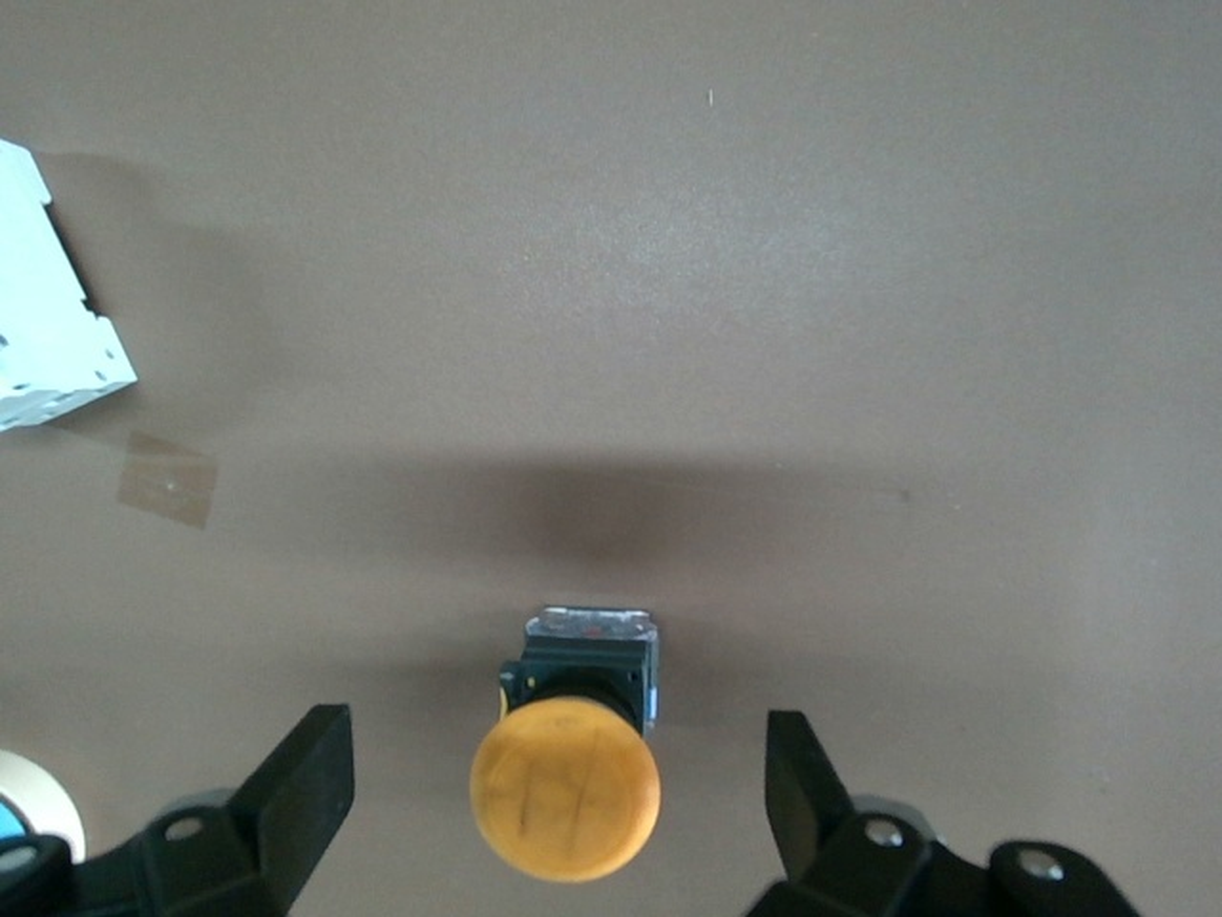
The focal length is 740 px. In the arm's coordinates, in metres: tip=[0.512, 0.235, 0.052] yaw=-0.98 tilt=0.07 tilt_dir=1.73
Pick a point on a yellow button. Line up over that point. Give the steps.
Yellow button: pixel (568, 786)
Going straight down, the gripper lands at: (567, 730)
Offset right in the image ≈ 0.002 m
Offset up in the image ≈ -0.004 m
Image right, in the arm's axes = (cos(yaw), sin(yaw)) = (cos(-0.98), sin(-0.98)) = (0.557, -0.830)
Image up, in the arm's axes = (-sin(yaw), cos(yaw)) = (0.830, 0.557)
Move = offset right × image right + offset up × image up = 0.002 × (0.557, -0.830) + (-0.004) × (0.830, 0.557) = (-0.002, -0.004) m
Goal = tip + move = (0.512, 0.235) + (-0.002, -0.004) = (0.510, 0.231) m
Length of the move = √((-0.002)² + (-0.004)²) = 0.004 m
Lined up before the move (within 0.02 m)? 0.004 < 0.02, so yes
